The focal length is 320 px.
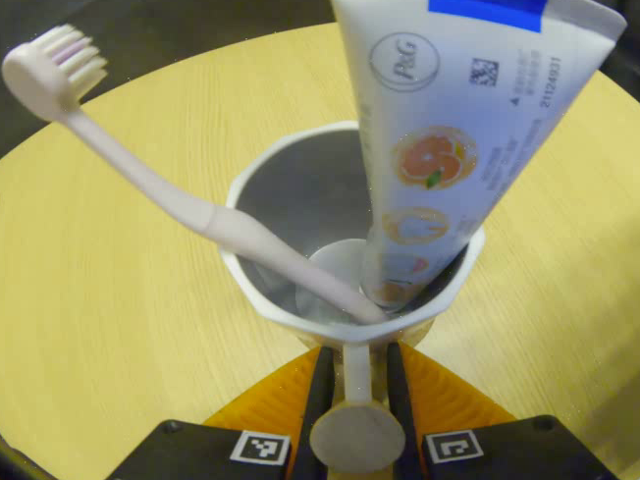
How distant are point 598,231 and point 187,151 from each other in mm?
346

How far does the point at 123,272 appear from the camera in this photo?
20.9cm

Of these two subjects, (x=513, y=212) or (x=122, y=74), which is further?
(x=122, y=74)

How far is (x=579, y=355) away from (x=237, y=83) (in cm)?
40.1

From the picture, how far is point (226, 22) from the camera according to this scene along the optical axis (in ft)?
1.142

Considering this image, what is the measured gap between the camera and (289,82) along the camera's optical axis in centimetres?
26.5

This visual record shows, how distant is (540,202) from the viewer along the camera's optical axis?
19.2 cm

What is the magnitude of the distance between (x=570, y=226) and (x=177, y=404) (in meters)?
0.319

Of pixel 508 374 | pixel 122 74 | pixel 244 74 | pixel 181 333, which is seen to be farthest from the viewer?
pixel 122 74

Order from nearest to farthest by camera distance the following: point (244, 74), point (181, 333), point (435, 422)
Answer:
point (435, 422)
point (181, 333)
point (244, 74)

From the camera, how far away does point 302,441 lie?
70mm

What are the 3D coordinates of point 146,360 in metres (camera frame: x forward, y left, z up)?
(0.183, 0.124, -0.097)

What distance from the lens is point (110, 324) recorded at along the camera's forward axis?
0.632ft

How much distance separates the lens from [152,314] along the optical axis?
0.640 feet

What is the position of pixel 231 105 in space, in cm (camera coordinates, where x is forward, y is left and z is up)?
(25.9, 8.5, 13.9)

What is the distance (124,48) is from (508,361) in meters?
0.627

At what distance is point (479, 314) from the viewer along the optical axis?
0.564ft

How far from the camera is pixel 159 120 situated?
0.267 m

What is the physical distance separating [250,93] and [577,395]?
1.290 feet

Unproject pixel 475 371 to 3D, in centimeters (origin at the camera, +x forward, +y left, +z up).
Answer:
(15.8, -9.1, -9.2)

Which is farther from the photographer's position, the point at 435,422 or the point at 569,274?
the point at 569,274

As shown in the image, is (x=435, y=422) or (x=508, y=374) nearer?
(x=435, y=422)

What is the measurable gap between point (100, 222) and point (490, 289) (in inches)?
12.44
